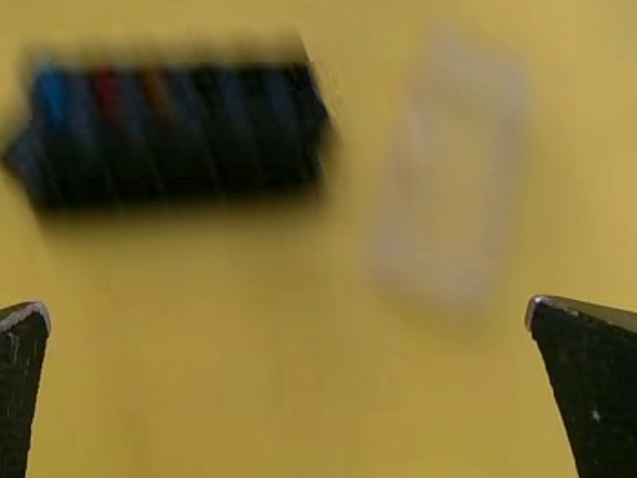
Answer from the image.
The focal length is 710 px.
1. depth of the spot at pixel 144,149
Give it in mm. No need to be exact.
212mm
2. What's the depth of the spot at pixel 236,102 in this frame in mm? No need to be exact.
224mm
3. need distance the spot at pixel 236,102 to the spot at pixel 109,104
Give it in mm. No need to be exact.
40mm
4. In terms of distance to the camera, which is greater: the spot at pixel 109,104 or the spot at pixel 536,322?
The spot at pixel 109,104
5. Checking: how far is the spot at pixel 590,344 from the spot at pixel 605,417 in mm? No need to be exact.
9mm
